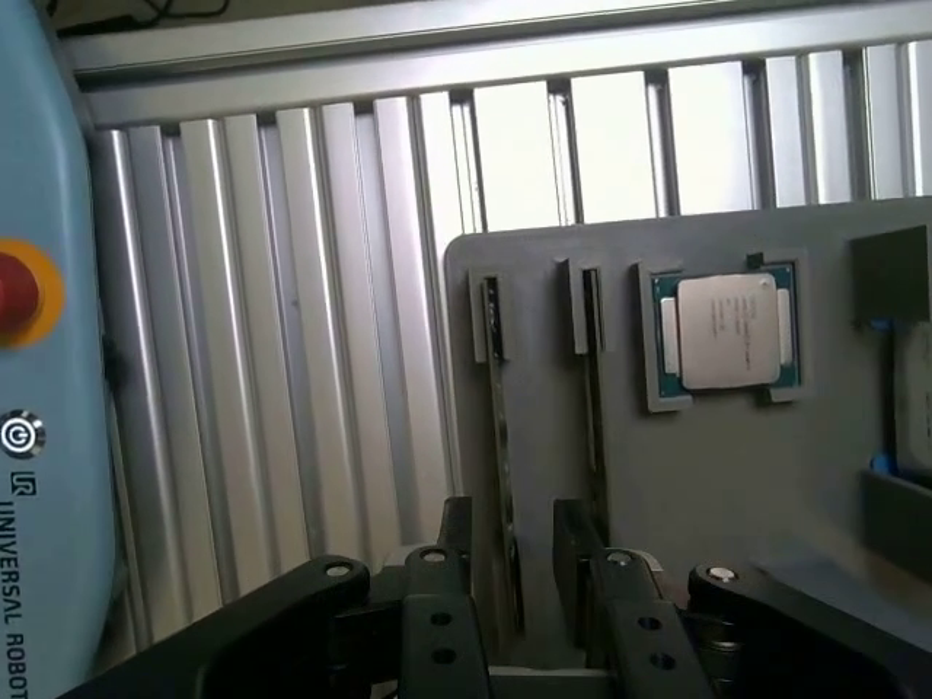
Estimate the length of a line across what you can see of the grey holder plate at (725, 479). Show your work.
Actual size ≈ 17.1 cm
Edge pixels: (461, 453), (882, 420)
Size in the image = √((882 - 461)² + (453 - 420)²) = 422 px
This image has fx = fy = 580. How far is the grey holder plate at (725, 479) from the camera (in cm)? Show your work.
Depth = focal length × actual size / size in the image = 580 × 17.1 / 422 = 23.5 cm
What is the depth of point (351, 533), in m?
0.243
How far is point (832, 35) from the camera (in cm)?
23.1
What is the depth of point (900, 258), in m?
0.201
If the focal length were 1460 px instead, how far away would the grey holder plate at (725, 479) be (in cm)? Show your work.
Depth = focal length × actual size / size in the image = 1460 × 17.1 / 422 = 59.2 cm
